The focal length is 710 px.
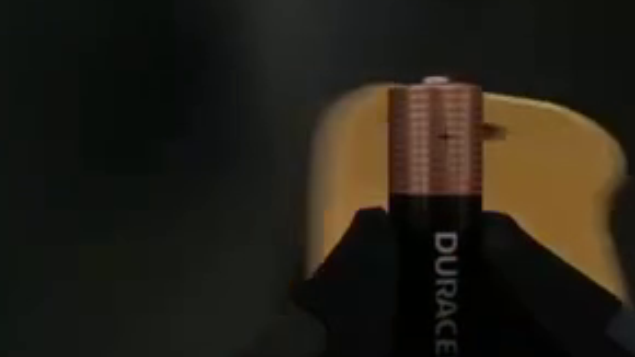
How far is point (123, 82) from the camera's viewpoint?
11.58 inches

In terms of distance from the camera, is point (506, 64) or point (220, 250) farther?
point (506, 64)

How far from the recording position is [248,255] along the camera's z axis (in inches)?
10.56

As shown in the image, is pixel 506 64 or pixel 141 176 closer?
pixel 141 176

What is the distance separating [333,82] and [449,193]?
0.732 ft

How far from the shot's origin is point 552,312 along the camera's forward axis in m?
0.072

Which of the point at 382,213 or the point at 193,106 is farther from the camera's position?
the point at 193,106

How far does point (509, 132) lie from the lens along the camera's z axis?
0.775 feet

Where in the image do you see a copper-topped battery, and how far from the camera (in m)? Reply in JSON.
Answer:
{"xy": [441, 246], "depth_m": 0.094}

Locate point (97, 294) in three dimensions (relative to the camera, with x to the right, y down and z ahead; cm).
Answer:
(-7.5, 3.9, 25.2)

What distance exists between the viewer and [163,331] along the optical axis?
249 millimetres

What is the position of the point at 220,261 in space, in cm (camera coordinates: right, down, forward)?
(-3.5, 3.0, 26.5)

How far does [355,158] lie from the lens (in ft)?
0.741

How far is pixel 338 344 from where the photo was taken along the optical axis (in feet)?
0.221

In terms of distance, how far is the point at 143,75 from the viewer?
0.298 m

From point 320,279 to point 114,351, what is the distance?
0.180 meters

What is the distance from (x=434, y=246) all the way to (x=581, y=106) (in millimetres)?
267

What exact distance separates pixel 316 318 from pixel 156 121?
0.228 metres
